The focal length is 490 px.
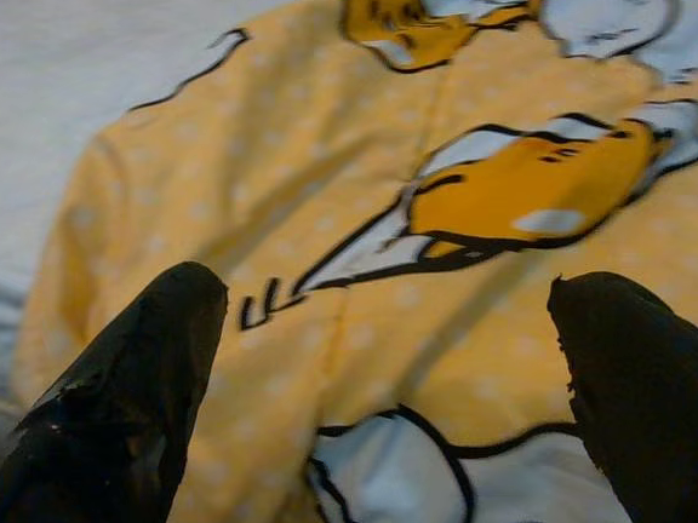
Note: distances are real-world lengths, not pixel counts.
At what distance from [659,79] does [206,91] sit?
1.016ft

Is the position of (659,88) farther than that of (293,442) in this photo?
Yes

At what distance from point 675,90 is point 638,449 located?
346 mm

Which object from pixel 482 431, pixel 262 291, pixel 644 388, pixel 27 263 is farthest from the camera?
pixel 27 263

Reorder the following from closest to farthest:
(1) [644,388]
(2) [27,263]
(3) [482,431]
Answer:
(1) [644,388] < (3) [482,431] < (2) [27,263]

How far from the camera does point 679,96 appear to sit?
0.326 meters

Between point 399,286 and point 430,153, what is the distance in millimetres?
129

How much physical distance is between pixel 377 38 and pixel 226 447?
0.984ft

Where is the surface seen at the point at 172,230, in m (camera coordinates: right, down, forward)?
(-0.090, -0.016, 0.251)

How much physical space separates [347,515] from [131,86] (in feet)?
1.260

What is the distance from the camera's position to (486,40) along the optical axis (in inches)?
15.75

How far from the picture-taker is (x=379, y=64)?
355mm

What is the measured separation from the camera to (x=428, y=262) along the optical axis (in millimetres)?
231

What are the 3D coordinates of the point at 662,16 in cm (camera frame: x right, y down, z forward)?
(25.7, -20.1, 39.9)

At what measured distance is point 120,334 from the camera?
0.238ft

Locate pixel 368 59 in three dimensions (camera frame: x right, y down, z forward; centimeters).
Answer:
(1.4, -14.4, 35.0)

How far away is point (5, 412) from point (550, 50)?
490mm

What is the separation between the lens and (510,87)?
1.162 ft

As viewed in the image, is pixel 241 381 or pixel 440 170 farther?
pixel 440 170

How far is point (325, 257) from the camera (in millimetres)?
272

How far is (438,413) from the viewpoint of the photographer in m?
0.222

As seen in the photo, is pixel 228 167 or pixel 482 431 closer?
pixel 482 431

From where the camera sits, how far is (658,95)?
33.0cm
